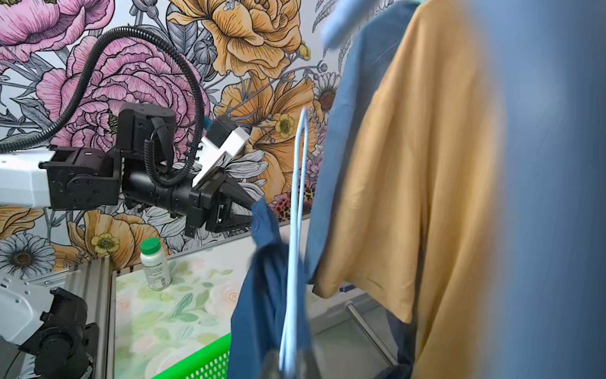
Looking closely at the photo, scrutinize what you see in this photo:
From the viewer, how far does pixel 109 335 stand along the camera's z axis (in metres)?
0.585

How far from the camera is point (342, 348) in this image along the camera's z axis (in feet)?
1.894

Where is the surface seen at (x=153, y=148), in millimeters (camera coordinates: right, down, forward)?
(-193, -49, 395)

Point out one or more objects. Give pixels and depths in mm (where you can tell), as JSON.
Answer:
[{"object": "small bottle", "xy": [154, 262], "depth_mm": 651}, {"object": "shirt", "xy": [260, 328]}]

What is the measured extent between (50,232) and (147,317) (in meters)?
0.310

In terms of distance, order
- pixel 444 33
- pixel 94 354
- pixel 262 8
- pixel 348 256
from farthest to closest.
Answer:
pixel 262 8
pixel 94 354
pixel 348 256
pixel 444 33

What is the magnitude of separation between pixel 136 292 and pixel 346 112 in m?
0.633

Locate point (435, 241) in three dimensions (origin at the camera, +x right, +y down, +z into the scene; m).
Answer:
(0.121, 0.045, 0.297)

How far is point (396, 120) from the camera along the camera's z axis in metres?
0.257

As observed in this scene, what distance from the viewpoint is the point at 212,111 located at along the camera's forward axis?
0.755m

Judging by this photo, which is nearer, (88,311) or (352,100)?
(352,100)

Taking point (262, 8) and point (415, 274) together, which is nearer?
point (415, 274)

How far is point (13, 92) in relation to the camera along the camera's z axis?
56.5 centimetres

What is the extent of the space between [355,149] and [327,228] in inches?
2.89

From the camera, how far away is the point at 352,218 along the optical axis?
290 millimetres

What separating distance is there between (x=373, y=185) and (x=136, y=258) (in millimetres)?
748

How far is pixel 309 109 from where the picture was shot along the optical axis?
2.885 feet

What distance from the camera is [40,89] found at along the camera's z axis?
0.583 metres
